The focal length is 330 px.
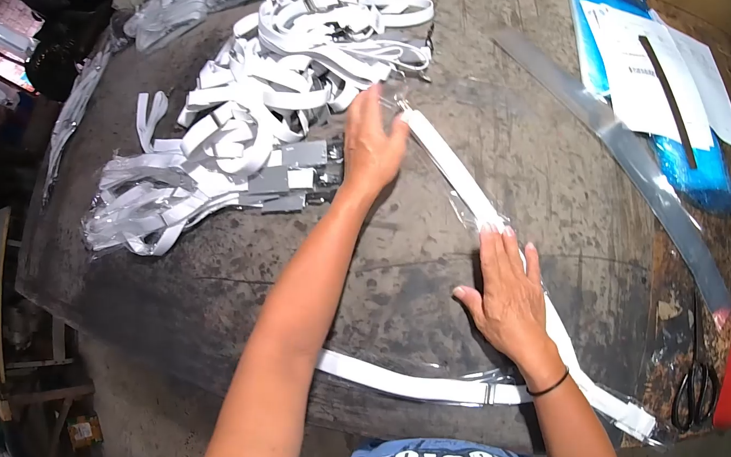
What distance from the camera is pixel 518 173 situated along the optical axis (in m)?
0.439

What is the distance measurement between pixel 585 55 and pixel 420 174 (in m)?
0.390

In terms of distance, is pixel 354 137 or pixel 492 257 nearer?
pixel 492 257

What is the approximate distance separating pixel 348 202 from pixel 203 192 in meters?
0.270

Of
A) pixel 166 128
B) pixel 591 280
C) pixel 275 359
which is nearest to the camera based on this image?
pixel 275 359

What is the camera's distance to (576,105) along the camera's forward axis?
43.3 centimetres

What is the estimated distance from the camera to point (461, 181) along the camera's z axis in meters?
0.450

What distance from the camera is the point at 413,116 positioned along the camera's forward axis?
47.0 centimetres

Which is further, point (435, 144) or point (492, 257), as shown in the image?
point (435, 144)

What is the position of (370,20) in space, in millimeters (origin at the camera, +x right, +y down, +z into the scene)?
(7, -363, 497)

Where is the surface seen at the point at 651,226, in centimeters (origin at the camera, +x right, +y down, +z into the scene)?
(43.4, -1.5, 36.6)

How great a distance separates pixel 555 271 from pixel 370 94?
34.8 cm

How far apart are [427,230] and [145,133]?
0.653 meters

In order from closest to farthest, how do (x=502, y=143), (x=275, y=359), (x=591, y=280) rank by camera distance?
(x=275, y=359) → (x=591, y=280) → (x=502, y=143)

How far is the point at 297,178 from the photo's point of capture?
496 mm

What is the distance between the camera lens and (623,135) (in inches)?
15.40

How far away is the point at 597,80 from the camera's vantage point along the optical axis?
41.8 cm

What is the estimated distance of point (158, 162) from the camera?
0.527 metres

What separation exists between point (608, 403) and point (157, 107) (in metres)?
1.015

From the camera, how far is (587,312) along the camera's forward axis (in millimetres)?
369

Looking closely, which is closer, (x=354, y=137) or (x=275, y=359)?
(x=275, y=359)

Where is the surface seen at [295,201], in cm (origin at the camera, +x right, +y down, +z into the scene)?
(-10.7, -4.2, 50.1)

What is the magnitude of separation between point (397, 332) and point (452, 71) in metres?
0.420
